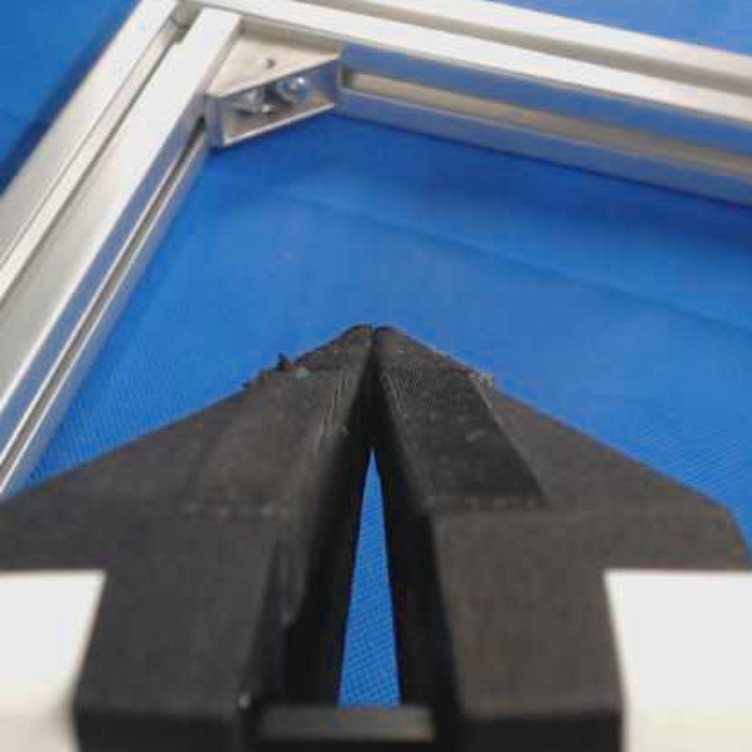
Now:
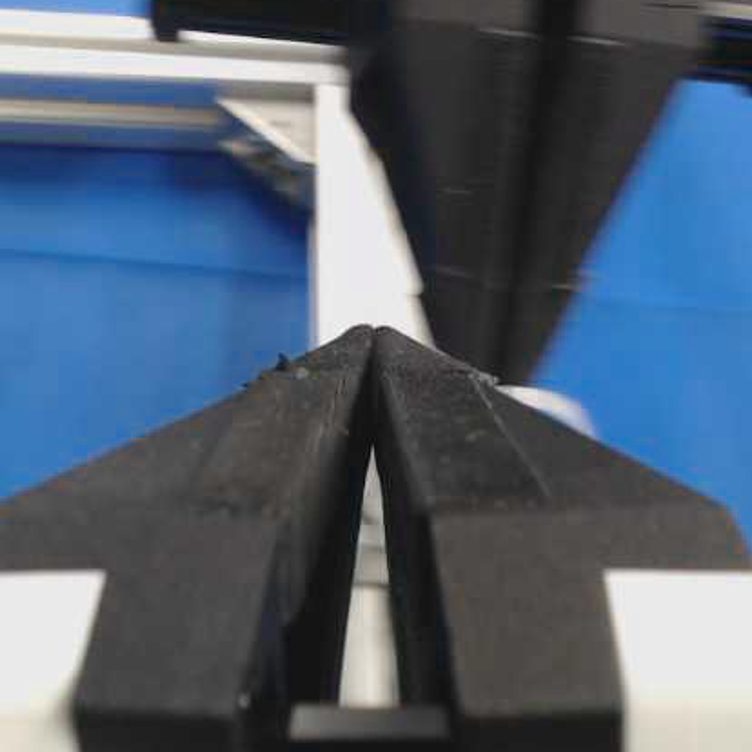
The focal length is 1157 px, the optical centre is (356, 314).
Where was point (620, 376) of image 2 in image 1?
out of view
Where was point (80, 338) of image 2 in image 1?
out of view
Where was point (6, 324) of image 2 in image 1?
[744, 417]
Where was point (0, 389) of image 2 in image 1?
[745, 495]
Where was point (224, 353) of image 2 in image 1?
out of view
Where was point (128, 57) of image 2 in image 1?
out of view
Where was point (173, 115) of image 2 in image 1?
out of view
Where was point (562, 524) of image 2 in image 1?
on the gripper
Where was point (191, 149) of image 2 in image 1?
out of view
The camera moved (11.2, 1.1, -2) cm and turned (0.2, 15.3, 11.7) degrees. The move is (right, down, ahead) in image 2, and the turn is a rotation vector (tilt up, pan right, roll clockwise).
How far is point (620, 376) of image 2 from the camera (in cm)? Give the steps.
In image 1: out of view, so can't triangulate
Depth: about 31.9 cm
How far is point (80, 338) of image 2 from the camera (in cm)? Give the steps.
In image 1: out of view, so can't triangulate
Depth: about 30.5 cm
